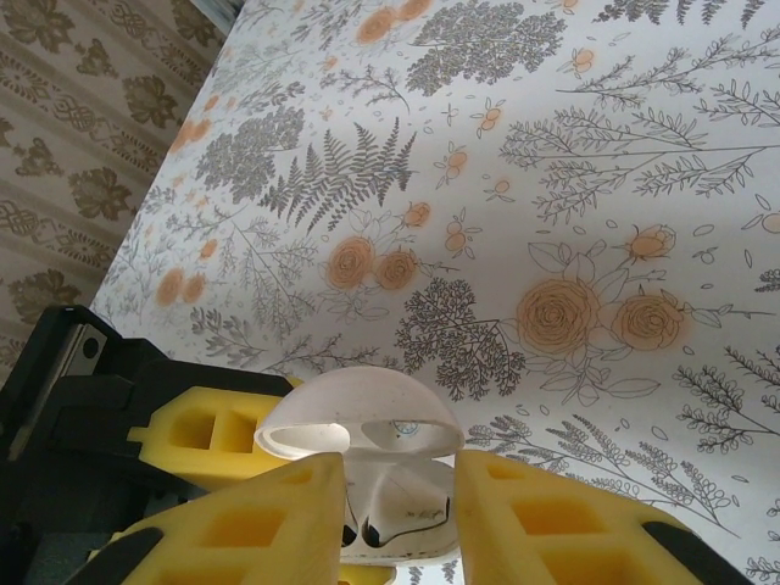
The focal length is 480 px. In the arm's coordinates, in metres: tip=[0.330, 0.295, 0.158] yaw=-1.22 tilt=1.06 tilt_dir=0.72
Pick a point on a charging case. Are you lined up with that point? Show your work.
Charging case: pixel (374, 414)
Where the gripper would land if lowered vertically: (422, 478)
Offset right in the picture ≈ -0.003 m
Offset up in the picture ≈ 0.011 m
Picture right, in the arm's axes = (cos(yaw), sin(yaw)) = (cos(-1.22), sin(-1.22)) = (0.344, -0.939)
Picture up, in the arm's axes = (-sin(yaw), cos(yaw)) = (0.939, 0.344)
Move = offset right * picture right + offset up * picture up = -0.003 * (0.344, -0.939) + 0.011 * (0.939, 0.344) = (0.009, 0.007) m
Goal = tip + move = (0.330, 0.295) + (0.009, 0.007) = (0.339, 0.302) m
Distance to move = sqrt(0.009^2 + 0.007^2) = 0.011 m
Lined up (within 0.02 m)? 0.011 < 0.02, so yes
